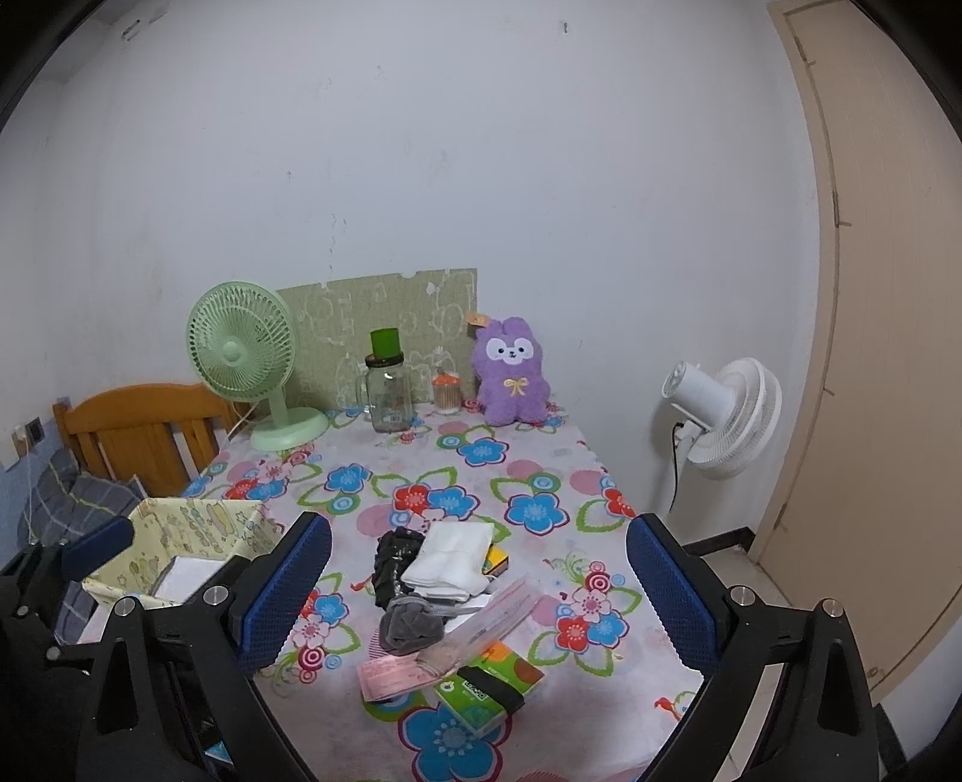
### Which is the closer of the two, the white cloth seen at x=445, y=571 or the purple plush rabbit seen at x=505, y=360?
I'd say the white cloth.

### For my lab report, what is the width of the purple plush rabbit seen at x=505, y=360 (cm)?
About 12.1 centimetres, judging by the image.

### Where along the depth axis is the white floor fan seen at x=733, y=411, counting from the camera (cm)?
Roughly 65.3 centimetres from the viewpoint.

